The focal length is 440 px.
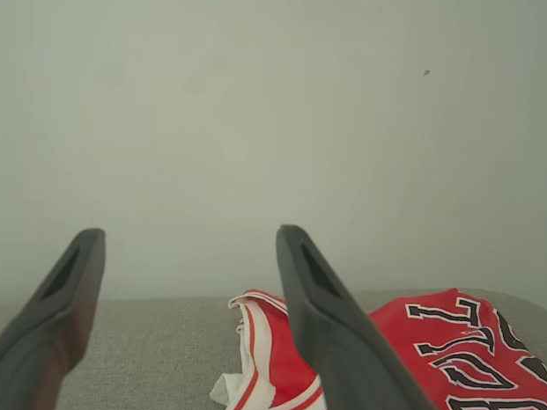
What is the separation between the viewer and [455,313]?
1.089 ft

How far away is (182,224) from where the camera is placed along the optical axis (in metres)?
0.520

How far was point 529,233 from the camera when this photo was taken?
0.569 meters

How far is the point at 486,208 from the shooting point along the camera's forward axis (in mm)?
551

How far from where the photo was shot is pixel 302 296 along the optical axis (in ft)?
0.289

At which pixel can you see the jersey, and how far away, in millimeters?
(469, 391), 272 millimeters

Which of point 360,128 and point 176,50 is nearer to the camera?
point 176,50

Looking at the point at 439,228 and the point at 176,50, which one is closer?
the point at 176,50

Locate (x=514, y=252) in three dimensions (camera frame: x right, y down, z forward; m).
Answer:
(0.292, 0.058, 0.578)

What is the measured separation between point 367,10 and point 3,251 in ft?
1.672

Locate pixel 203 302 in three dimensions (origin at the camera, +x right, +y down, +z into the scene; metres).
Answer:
(-0.064, 0.089, 0.393)

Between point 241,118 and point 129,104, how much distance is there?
4.97 inches

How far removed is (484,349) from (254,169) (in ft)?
0.947

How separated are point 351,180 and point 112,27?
0.314 metres

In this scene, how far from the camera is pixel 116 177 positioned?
48.9 centimetres

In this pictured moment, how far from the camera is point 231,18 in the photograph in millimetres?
441

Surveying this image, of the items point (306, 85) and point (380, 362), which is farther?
point (306, 85)

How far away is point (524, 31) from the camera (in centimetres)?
47.9
